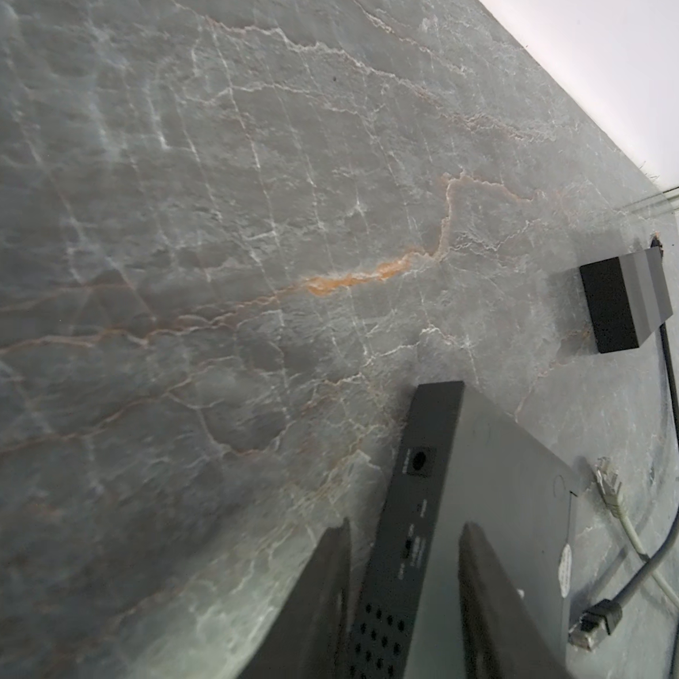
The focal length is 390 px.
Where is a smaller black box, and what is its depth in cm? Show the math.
Pixel: (623, 281)
Edge pixels: (619, 257), (639, 345)
Apparent size = sqrt((639 - 619)**2 + (345 - 257)**2) = 90 px
True size ~ 6.3 cm
Distance from the camera = focal length * true size / apparent size = 390 * 6.3 / 90 = 27.3 cm
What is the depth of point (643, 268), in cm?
33.2
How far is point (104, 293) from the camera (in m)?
0.093
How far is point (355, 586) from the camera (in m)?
0.126
